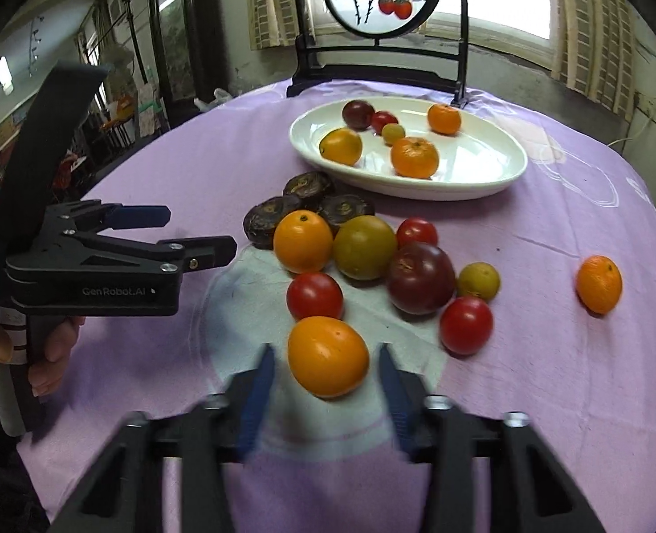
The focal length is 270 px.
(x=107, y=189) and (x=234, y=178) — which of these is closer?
(x=234, y=178)

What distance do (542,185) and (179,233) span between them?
38.1 cm

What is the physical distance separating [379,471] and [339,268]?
0.368 ft

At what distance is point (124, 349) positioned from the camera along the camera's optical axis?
146 millimetres

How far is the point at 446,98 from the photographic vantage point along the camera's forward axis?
0.425 m

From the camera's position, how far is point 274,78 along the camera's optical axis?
1.206m

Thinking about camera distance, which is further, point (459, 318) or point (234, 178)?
point (234, 178)

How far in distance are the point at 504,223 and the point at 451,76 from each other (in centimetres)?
100.0

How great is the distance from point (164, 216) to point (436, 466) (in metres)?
0.238

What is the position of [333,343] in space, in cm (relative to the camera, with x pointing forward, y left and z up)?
(11.1, -0.2, -3.2)

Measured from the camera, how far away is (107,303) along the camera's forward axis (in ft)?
0.271

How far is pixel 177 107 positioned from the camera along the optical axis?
4.601ft

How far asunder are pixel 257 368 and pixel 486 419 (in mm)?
84

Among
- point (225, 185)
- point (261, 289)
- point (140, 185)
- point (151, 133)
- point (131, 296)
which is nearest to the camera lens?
point (131, 296)

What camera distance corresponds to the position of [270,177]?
26.2cm

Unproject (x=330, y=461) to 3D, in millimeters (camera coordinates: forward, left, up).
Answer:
(101, -1, -87)

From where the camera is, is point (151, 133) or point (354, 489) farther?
point (151, 133)

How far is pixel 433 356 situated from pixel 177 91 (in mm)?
1954

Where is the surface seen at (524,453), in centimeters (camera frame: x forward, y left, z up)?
(4.6, -5.3, -4.9)

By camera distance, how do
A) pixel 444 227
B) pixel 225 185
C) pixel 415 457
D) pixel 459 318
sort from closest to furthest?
pixel 415 457, pixel 459 318, pixel 444 227, pixel 225 185

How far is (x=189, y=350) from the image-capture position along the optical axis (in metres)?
0.144

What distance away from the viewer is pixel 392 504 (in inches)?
3.29

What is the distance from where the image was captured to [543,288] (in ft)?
0.491
